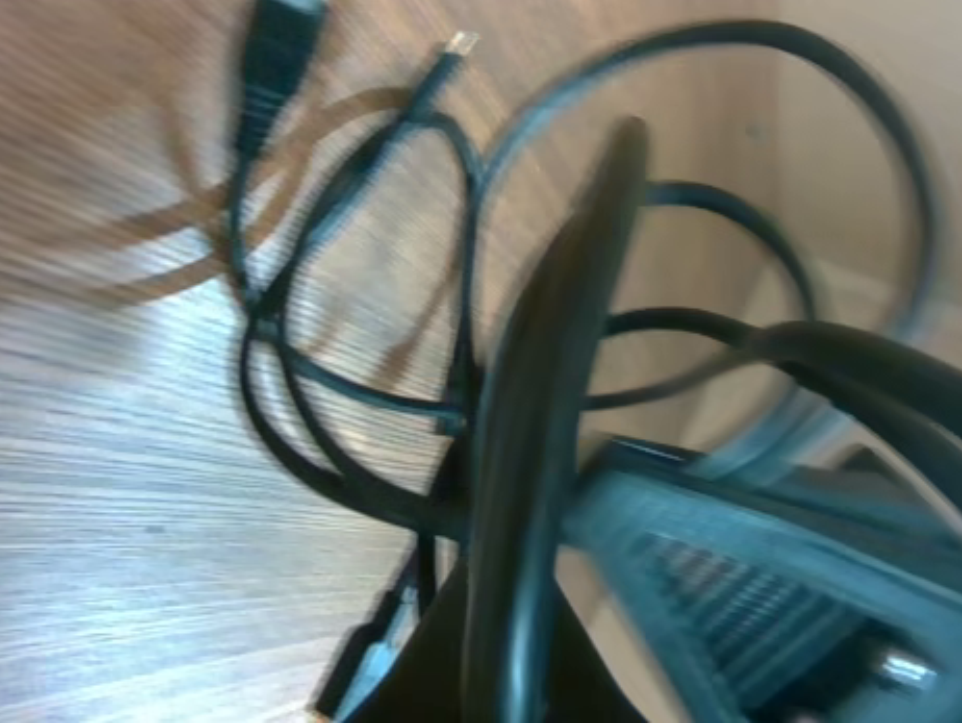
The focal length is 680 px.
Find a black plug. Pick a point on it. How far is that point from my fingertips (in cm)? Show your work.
Where the fingertips would meet: pixel (506, 588), depth ~ 9.5 cm
Black plug: pixel (288, 17), depth ~ 16.8 cm
Forward = object depth - fingertip depth = 16.8 - 9.5 = 7.3 cm
Right of the fingertips ~ -5.5 cm
Down from the fingertips ~ -11.7 cm
Total distance = sqrt(forward**2 + right**2 + down**2) = sqrt(7.3**2 + (-5.5)**2 + (-11.7)**2) = 14.8 cm
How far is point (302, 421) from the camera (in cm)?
23.0
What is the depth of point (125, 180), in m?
0.15
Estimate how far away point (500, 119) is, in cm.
26.0
